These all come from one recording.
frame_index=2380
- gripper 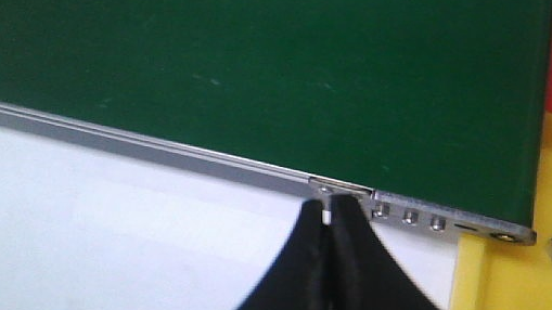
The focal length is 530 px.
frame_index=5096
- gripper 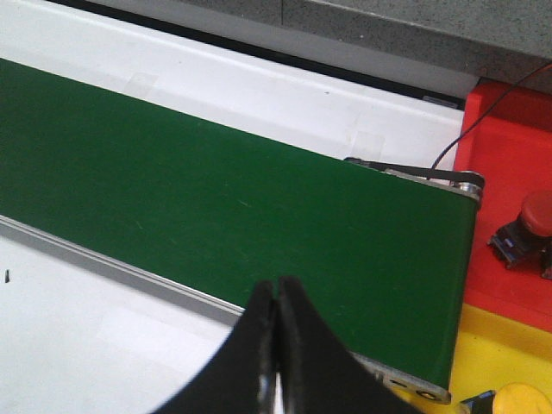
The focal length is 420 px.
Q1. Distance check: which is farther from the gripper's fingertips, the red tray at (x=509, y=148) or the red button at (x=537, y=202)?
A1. the red tray

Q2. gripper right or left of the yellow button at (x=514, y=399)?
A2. left

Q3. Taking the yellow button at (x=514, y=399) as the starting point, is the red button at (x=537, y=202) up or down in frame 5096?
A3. up

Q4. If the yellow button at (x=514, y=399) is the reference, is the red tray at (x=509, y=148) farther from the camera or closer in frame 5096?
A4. farther

